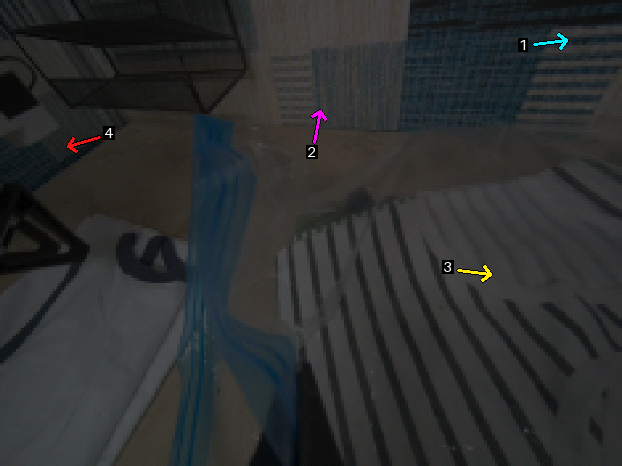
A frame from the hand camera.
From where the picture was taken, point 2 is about 44.5 centimeters away.
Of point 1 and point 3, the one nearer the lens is point 3.
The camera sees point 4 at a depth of 55.6 centimeters.
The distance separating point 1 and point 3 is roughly 27.2 centimeters.
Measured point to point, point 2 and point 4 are 56.0 centimeters apart.
